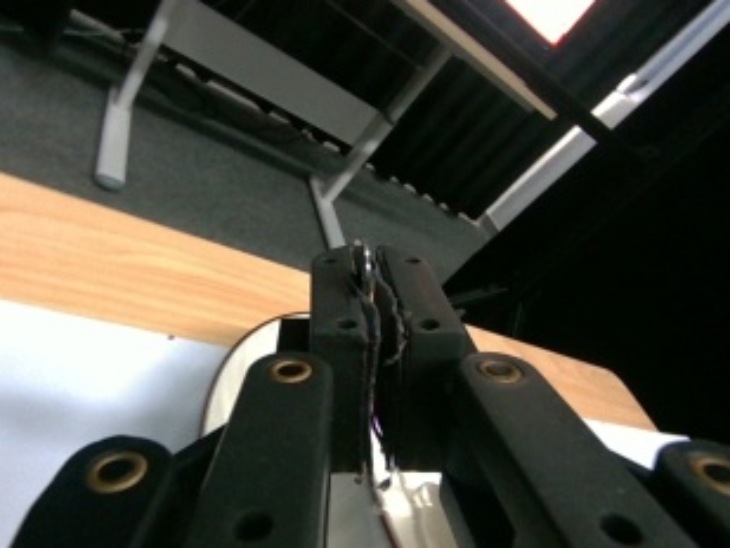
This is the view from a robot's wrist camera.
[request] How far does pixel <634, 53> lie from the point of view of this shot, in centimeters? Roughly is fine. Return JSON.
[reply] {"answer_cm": 243}
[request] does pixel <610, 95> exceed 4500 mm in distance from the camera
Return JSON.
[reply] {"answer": false}
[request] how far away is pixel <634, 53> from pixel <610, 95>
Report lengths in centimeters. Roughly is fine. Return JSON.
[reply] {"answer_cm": 24}
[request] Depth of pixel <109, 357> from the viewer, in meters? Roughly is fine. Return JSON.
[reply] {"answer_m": 0.19}
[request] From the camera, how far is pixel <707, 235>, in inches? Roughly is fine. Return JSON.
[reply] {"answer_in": 52}
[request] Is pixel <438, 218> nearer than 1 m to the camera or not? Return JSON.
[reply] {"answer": false}
